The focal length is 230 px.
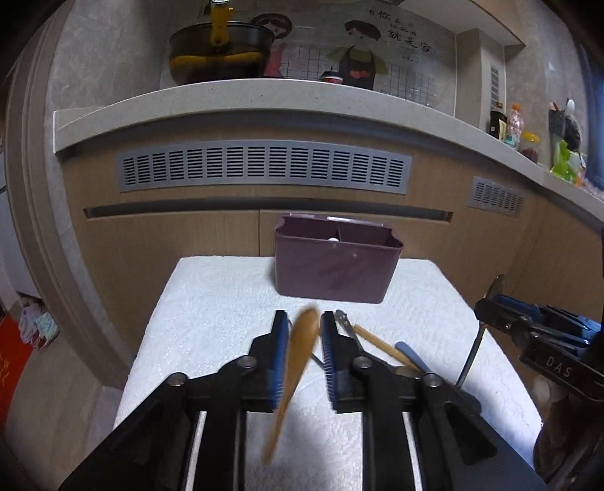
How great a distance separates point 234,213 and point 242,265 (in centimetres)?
10.0

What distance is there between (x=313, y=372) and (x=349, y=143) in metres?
0.370

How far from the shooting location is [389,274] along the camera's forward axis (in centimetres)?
33.7

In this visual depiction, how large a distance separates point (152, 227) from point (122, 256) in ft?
0.424

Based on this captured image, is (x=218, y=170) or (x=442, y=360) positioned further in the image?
(x=218, y=170)

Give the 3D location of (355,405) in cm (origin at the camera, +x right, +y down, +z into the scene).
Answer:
(1.7, 4.9, 6.3)

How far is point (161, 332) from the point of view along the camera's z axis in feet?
0.881

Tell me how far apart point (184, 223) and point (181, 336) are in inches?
9.40

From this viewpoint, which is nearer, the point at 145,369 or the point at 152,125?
the point at 145,369

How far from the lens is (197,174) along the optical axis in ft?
1.228

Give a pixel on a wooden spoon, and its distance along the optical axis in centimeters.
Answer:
(302, 336), 12.4 centimeters

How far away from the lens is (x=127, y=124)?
0.278 meters

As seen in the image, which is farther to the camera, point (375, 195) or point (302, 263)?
point (375, 195)

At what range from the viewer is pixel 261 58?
1.476 ft

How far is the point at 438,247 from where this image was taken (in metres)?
0.510

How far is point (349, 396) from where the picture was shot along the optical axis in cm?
6.3

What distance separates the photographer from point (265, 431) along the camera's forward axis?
0.588 ft

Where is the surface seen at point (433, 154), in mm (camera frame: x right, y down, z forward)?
(273, -210, 394)
